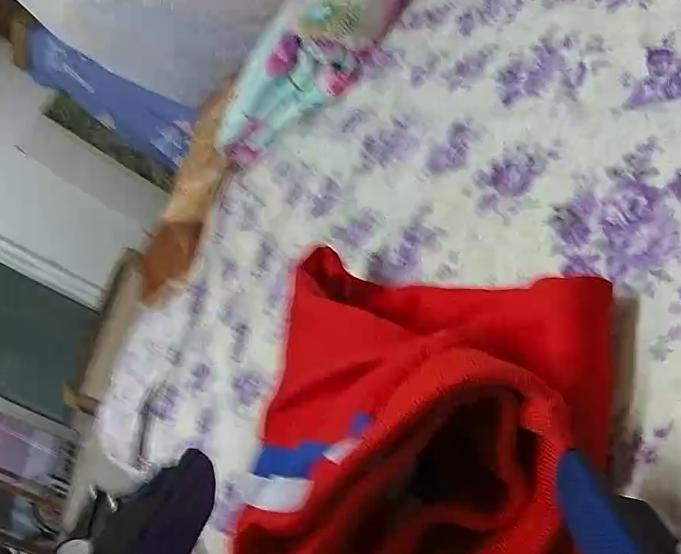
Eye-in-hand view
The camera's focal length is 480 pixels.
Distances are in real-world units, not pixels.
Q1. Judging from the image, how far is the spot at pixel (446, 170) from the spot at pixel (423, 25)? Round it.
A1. About 29 centimetres.

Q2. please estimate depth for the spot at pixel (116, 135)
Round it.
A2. About 175 centimetres.

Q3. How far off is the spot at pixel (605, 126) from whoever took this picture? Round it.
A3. About 20 centimetres.

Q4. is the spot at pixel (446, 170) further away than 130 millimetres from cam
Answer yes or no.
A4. Yes.

